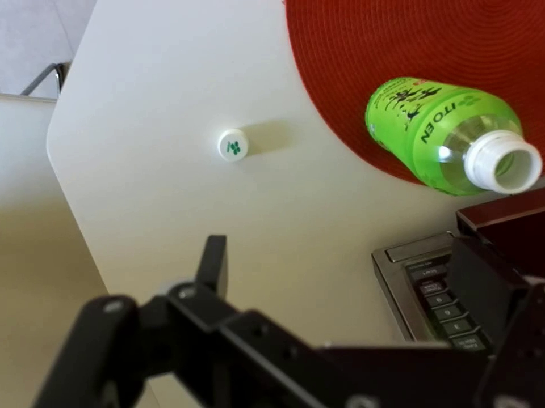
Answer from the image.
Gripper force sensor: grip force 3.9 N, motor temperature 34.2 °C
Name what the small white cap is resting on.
The small white cap is resting on the white table.
Which is at less depth: pixel (50,333) or the white cap at (233,144)? Use a full sentence.
Between pixel (50,333) and the white cap at (233,144), the lens is nearest to the white cap at (233,144).
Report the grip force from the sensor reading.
3.9 N
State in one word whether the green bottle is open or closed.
Open
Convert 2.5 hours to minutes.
150 minutes
which one is more distant pixel (427,205) or pixel (44,26)
Use a full sentence.
When pixel (427,205) and pixel (44,26) are compared by camera distance, the farther is pixel (44,26).
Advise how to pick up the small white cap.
Pinch it gently by its sides so that it doesn't slip or roll away.
